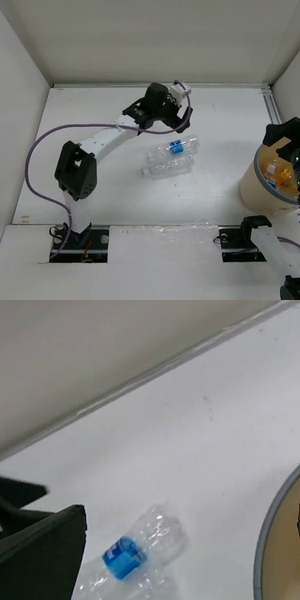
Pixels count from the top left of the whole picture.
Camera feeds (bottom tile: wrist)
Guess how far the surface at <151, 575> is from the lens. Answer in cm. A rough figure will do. 58 cm
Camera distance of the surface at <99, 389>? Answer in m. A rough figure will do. 0.87 m
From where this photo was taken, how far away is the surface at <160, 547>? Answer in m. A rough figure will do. 0.59 m
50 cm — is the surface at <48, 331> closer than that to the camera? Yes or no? no
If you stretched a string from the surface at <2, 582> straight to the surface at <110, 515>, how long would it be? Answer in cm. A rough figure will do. 59 cm
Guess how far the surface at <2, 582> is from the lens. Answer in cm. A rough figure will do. 9 cm
